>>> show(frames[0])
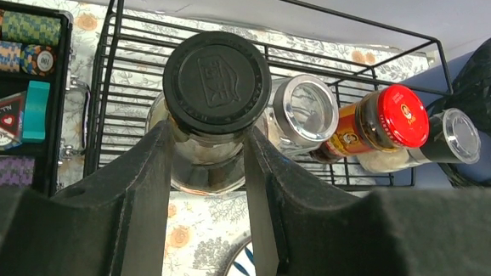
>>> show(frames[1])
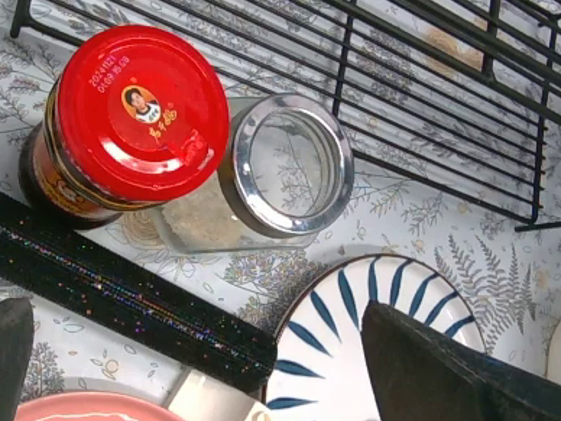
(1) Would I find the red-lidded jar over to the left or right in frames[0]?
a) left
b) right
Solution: b)
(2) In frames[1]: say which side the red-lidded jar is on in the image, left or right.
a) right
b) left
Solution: b)
